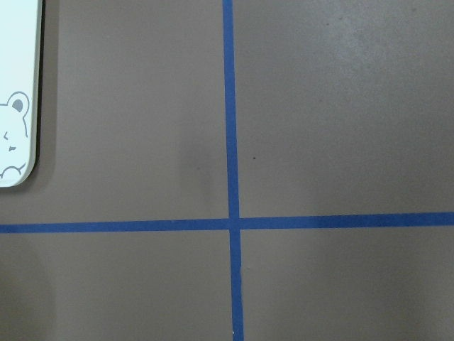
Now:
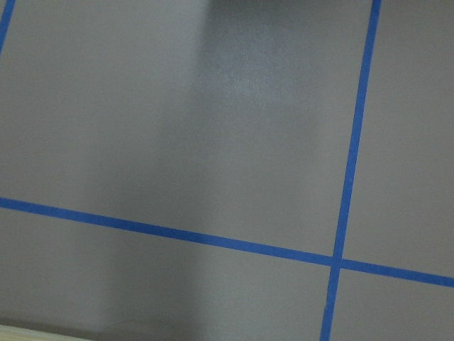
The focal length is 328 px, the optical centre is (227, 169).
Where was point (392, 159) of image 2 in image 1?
out of view
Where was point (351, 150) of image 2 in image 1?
out of view
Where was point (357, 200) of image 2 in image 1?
out of view
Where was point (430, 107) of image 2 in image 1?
out of view
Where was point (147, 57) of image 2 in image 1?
[436, 14]
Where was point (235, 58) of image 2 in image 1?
out of view
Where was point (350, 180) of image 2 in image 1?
out of view
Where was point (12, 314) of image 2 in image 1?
out of view
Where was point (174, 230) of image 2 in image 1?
out of view
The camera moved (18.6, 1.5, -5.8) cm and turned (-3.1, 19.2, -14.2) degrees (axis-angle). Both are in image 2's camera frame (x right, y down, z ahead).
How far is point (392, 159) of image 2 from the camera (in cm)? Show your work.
Same point in image 1: out of view, so can't triangulate
Depth ≈ 35.8 cm
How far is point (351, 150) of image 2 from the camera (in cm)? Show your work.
Same point in image 1: out of view, so can't triangulate
Depth ≈ 35.7 cm
